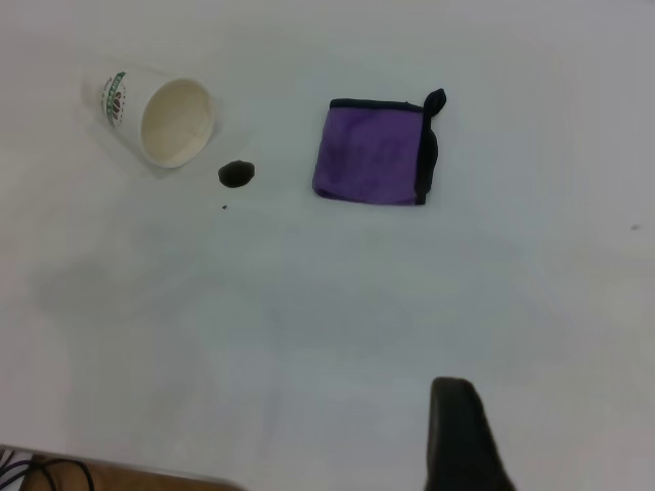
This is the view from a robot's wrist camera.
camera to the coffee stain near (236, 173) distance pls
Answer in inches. 24.0 inches
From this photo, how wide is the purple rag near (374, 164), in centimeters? 11.3 centimeters
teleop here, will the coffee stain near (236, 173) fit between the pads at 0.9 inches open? no
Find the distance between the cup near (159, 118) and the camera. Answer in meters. 0.601 meters
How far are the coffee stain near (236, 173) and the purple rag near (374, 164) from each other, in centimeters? 13.4 centimeters
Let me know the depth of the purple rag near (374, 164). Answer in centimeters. 59.3 centimeters
